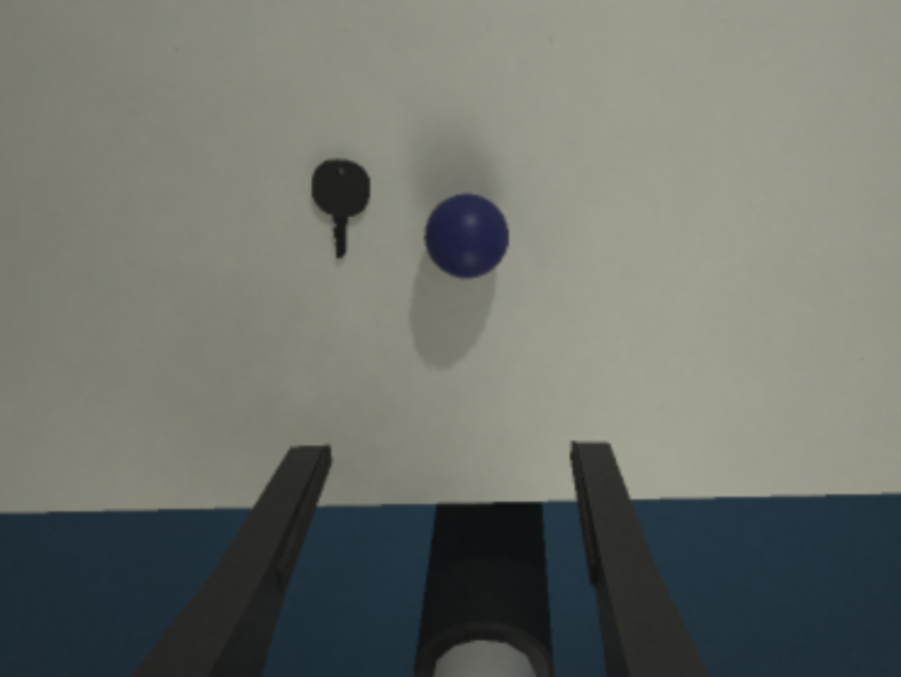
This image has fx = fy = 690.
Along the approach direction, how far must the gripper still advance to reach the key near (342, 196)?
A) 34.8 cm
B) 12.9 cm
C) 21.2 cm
C

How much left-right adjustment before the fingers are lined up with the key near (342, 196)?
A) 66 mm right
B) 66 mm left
B

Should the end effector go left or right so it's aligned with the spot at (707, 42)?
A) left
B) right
B

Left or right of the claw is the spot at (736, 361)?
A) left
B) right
B

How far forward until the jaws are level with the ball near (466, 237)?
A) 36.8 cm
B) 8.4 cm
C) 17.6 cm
C

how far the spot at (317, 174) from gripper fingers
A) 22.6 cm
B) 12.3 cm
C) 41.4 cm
A

